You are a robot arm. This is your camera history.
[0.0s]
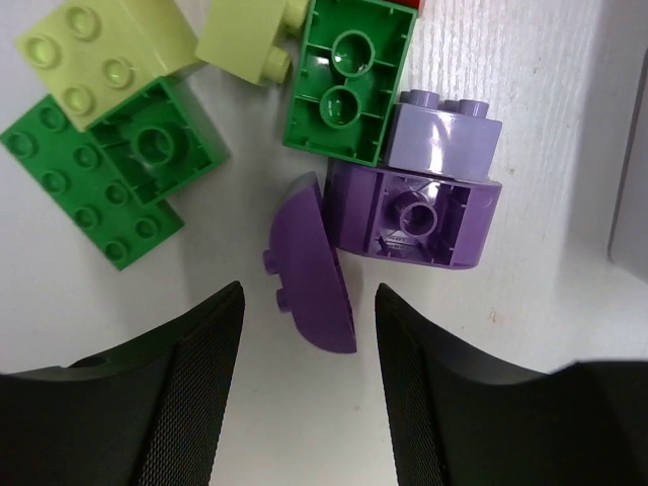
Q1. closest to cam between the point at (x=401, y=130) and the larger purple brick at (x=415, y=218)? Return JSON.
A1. {"value": "point at (x=401, y=130)"}

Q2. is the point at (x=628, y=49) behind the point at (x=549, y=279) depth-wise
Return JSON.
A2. {"value": false}

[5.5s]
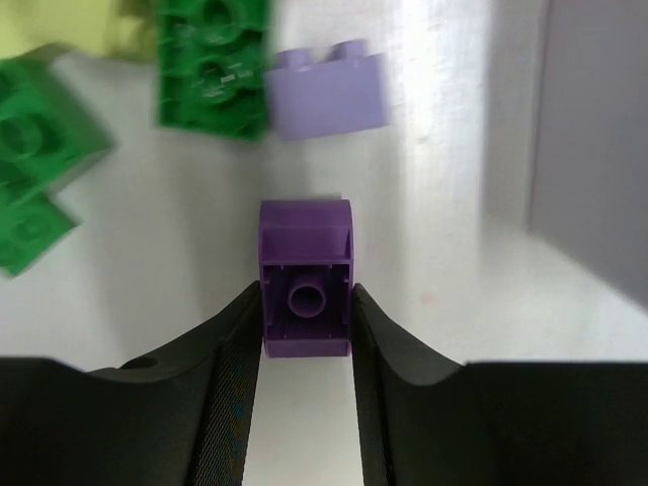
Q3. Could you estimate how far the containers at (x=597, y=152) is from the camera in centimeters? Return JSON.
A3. {"value_cm": 11.2}

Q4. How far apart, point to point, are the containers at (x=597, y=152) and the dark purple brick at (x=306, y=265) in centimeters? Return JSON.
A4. {"value_cm": 9.5}

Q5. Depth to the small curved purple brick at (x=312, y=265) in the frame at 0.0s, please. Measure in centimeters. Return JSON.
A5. {"value_cm": 13.2}

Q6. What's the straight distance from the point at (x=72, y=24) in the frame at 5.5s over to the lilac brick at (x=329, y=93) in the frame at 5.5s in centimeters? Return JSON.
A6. {"value_cm": 6.7}

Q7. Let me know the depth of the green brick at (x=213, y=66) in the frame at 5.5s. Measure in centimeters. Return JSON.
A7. {"value_cm": 11.5}

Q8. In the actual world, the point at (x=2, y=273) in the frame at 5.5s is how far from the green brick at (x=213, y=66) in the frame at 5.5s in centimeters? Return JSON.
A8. {"value_cm": 12.0}

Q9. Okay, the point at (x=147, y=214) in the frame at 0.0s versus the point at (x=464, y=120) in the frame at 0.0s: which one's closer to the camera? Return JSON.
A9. {"value": "point at (x=464, y=120) in the frame at 0.0s"}

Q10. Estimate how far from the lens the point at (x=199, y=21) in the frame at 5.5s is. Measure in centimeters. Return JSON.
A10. {"value_cm": 10.8}

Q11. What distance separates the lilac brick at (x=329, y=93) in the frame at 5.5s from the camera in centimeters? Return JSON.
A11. {"value_cm": 10.8}

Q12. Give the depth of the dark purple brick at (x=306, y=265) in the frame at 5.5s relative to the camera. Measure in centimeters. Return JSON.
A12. {"value_cm": 14.0}

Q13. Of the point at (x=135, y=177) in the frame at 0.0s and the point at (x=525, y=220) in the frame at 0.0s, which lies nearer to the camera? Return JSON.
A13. {"value": "point at (x=135, y=177) in the frame at 0.0s"}

